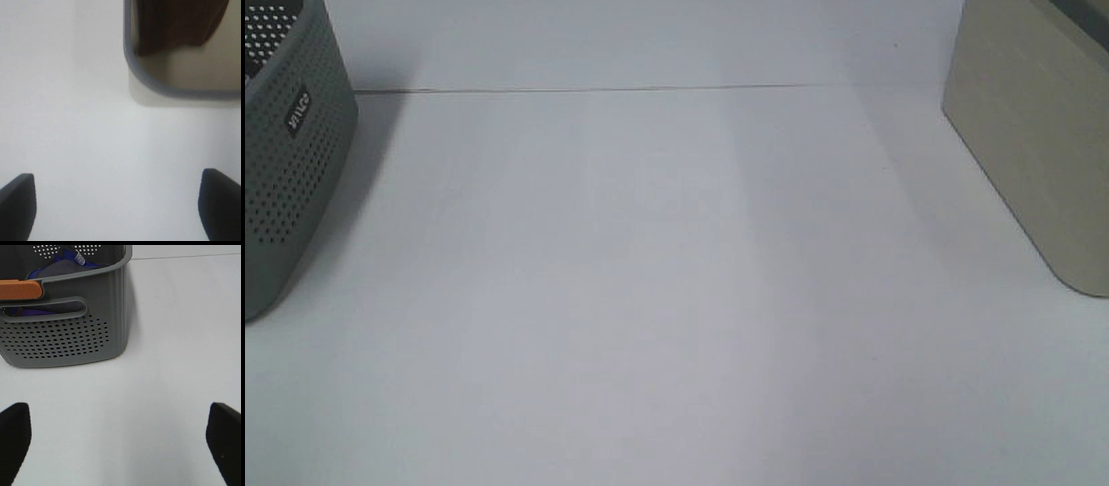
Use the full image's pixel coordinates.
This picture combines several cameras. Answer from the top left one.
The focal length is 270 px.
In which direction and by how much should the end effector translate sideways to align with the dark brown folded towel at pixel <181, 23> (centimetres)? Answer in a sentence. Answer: The left-right offset of the dark brown folded towel at pixel <181, 23> with respect to the end effector is 10.9 centimetres right.
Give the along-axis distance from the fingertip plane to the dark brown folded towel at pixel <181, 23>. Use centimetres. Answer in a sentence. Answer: The forward distance from the fingertips along the approach axis to the dark brown folded towel at pixel <181, 23> is 34.4 centimetres.
